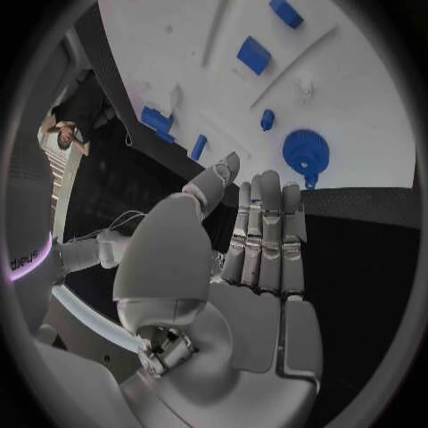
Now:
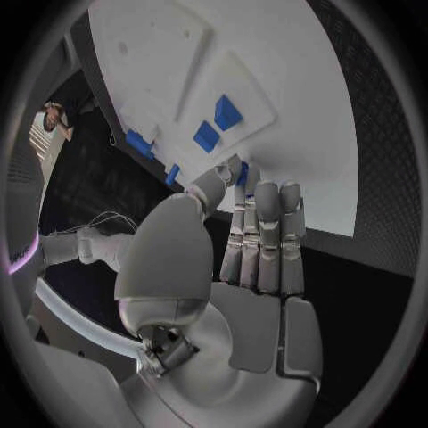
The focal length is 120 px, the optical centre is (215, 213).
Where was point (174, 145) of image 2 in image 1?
[199, 108]
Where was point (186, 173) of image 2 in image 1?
[215, 145]
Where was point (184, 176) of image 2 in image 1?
[211, 150]
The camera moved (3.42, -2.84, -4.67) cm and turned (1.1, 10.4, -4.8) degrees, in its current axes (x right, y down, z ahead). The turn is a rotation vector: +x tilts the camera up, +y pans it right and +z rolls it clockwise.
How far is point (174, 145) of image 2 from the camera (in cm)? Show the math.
Match in image 1: (199, 108)
Lens distortion: too large to triangulate
Depth ≈ 19.9 cm
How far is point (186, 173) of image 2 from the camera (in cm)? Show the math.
Match in image 1: (215, 145)
Lens distortion: too large to triangulate
Depth ≈ 25.1 cm
